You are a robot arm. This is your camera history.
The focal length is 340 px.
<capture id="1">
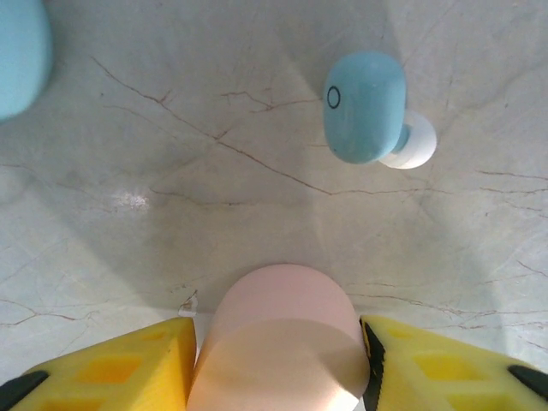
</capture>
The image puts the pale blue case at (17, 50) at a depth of 5.7 cm.
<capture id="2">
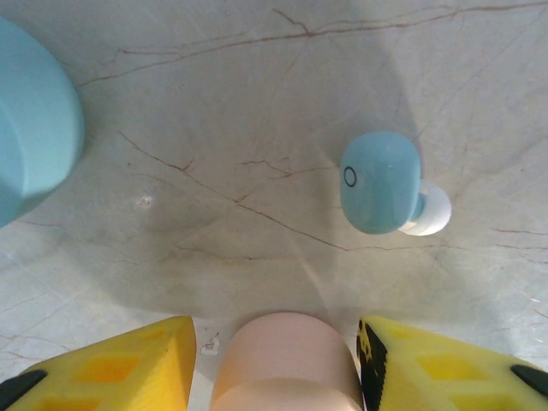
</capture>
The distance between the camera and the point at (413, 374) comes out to 6.1 cm.
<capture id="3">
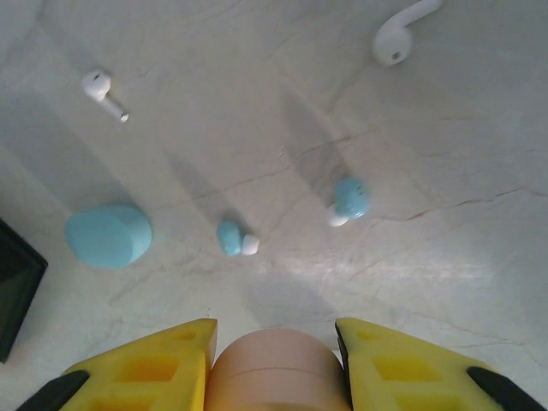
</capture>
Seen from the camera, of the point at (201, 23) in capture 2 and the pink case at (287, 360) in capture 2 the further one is the pink case at (287, 360) in capture 2.
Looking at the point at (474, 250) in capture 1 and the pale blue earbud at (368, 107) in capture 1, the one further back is the point at (474, 250) in capture 1.
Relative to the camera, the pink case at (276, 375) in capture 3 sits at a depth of 7.6 cm.
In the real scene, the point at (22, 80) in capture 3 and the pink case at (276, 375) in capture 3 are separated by 26.4 cm, point to point.
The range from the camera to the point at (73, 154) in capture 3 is 23.8 cm.
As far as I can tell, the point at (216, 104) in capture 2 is 7.1 cm from the camera.
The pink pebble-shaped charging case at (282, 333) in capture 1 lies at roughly 8.1 cm from the camera.
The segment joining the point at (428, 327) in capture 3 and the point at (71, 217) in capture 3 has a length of 23.7 cm.
